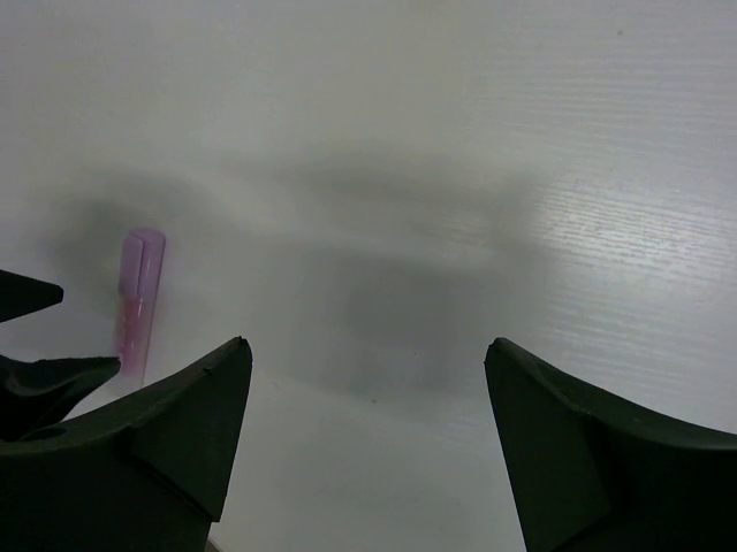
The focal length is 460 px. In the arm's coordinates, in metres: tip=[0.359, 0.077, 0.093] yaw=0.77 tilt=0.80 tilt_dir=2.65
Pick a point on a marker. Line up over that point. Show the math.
Marker: at (136, 293)
Going straight down, the gripper lands at: (428, 301)
Error right in the picture: about -0.186 m
Error up in the picture: about -0.001 m
Picture right, in the arm's axes = (cos(yaw), sin(yaw)) = (cos(0.77), sin(0.77)) = (0.718, 0.696)
Picture up, in the arm's axes = (-sin(yaw), cos(yaw)) = (-0.696, 0.718)
Move = error right * picture right + error up * picture up = -0.186 * (0.718, 0.696) + (-0.001) * (-0.696, 0.718) = (-0.133, -0.130) m
Target = tip + move = (0.359, 0.077) + (-0.133, -0.130) = (0.226, -0.053) m
Length of the move = sqrt((-0.133)^2 + (-0.130)^2) = 0.186 m
Lined up already (within 0.02 m)? 0.186 >= 0.02, so no
